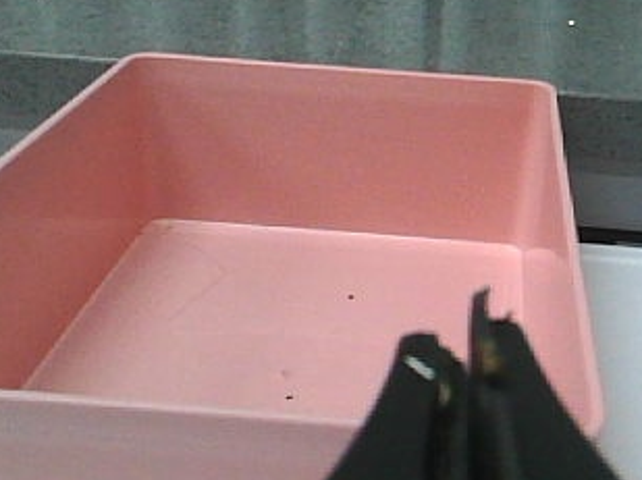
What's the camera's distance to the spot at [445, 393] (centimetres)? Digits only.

9.7

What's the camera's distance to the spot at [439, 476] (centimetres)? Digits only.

8.6

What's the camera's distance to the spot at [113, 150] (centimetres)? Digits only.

55.4

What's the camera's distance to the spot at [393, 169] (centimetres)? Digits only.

58.3

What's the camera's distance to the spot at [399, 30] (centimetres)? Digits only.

67.9

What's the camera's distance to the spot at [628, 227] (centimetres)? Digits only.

60.6

